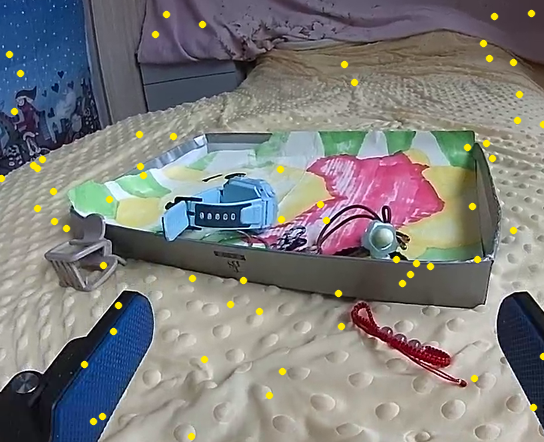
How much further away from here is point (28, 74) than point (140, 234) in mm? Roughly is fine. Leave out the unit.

656

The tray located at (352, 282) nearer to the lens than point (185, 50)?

Yes

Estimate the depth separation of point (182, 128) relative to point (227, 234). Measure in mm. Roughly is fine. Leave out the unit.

303

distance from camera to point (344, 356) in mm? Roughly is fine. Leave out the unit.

201

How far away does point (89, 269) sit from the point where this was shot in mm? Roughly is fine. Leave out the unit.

283

